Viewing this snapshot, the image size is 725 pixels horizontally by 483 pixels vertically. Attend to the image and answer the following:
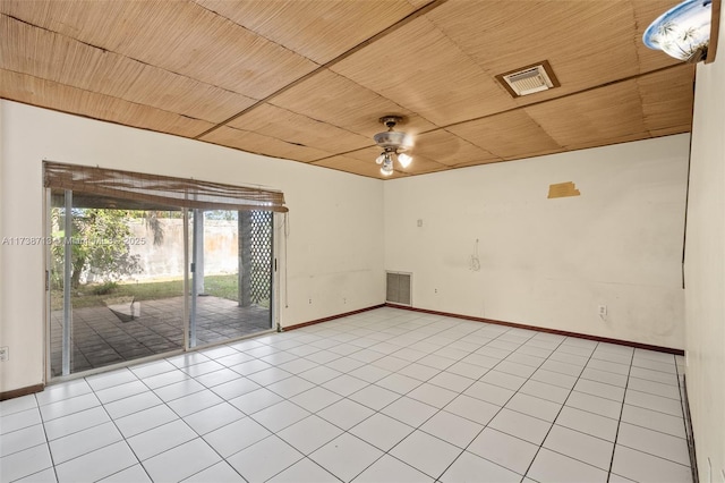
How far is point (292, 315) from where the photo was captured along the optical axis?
5.36 meters

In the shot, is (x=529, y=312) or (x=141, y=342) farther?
(x=529, y=312)

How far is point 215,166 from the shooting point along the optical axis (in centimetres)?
442

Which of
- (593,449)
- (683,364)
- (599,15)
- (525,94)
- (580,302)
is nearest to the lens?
(599,15)

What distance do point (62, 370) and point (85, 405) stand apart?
2.73ft

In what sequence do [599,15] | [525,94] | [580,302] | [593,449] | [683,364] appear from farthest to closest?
[580,302] → [683,364] → [525,94] → [593,449] → [599,15]

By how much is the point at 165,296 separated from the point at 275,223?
1790mm

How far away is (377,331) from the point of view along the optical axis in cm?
524

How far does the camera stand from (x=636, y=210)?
4352mm

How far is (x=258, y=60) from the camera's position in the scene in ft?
7.70

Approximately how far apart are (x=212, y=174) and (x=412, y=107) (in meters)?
2.74

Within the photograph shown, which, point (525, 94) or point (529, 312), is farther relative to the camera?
point (529, 312)

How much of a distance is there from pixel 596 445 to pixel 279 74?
11.6ft

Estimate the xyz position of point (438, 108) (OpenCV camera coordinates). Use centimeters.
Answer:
(73, -126, 320)

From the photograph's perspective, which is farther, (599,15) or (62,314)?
(62,314)

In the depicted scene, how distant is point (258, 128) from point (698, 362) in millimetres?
4151

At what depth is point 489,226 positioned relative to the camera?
221 inches

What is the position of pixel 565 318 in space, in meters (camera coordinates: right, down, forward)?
(2.97, 1.12, 4.91)

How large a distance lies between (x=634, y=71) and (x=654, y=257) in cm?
282

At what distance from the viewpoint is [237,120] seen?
3535mm

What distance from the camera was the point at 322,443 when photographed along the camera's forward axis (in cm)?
240

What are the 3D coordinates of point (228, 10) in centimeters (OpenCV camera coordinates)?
(-73, -126, 183)

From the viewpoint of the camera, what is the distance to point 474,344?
4.58 m
